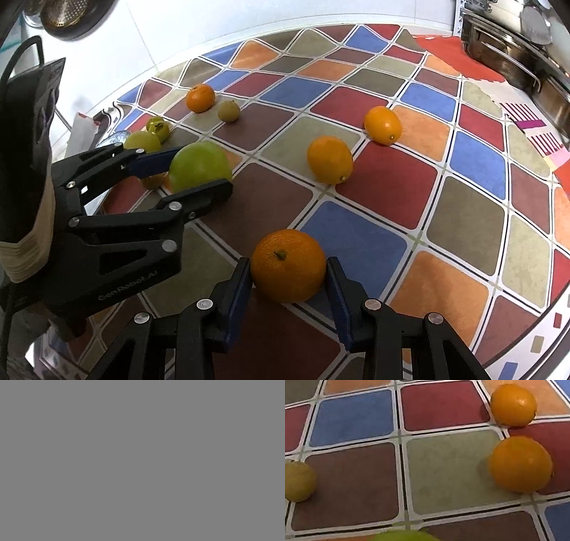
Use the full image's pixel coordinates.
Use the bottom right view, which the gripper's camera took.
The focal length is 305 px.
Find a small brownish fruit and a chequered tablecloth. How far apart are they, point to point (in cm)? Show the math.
Small brownish fruit: pixel (296, 481), depth ≈ 17.9 cm
Chequered tablecloth: pixel (365, 423), depth ≈ 24.1 cm
Gap across the image ≈ 5.8 cm
Depth gap = 24.1 - 17.9 = 6.2 cm
Distance = sqrt(gap across the image^2 + depth gap^2) = sqrt(5.8^2 + 6.2^2) = 8.5 cm
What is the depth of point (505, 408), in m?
0.207
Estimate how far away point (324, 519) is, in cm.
17.9
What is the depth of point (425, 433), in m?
0.225
